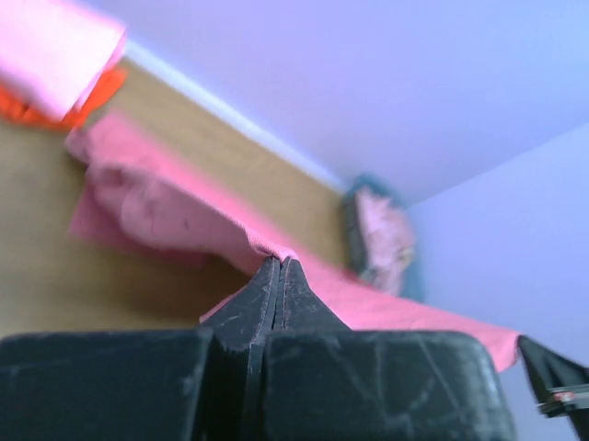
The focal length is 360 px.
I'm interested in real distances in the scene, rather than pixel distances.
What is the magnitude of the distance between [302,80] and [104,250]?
1.579 ft

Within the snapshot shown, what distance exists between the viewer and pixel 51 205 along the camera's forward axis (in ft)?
1.45

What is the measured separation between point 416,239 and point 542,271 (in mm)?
332

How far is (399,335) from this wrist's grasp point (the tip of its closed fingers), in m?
0.12

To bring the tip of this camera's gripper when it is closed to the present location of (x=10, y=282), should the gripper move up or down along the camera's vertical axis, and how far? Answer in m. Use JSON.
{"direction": "down", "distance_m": 0.045}

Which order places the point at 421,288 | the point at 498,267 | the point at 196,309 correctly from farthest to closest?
the point at 421,288, the point at 498,267, the point at 196,309

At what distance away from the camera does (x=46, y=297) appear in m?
0.40

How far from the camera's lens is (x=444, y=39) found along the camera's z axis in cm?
64.5

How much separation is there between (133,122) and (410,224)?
31.90 inches

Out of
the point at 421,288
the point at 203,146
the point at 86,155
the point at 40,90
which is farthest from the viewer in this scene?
the point at 421,288

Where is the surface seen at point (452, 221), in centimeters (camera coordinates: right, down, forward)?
(43.2, -1.1, 99.8)

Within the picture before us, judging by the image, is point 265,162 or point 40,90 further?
point 265,162

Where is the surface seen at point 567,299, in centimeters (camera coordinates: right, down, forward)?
(57.5, 15.8, 75.7)

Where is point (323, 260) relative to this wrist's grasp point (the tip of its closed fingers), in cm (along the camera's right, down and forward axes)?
(6.6, 6.2, 66.6)

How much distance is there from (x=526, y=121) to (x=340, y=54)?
47.9 cm

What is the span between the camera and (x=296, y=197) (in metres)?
0.84

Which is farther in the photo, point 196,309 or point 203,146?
point 203,146

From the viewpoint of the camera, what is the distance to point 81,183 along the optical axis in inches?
18.94

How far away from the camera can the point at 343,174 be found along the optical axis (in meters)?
0.97

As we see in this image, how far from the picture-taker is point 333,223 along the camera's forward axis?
0.91 m

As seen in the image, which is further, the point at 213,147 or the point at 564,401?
the point at 213,147

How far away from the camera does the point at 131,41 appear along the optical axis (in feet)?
2.08

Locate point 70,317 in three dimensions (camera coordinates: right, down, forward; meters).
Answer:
(-0.260, 0.105, 0.410)

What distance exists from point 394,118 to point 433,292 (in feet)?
1.57

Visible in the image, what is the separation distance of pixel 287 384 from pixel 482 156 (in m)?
1.02

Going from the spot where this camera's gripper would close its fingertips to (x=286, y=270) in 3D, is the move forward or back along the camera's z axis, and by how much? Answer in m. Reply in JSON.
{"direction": "back", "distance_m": 0.024}

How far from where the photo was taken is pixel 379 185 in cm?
100.7
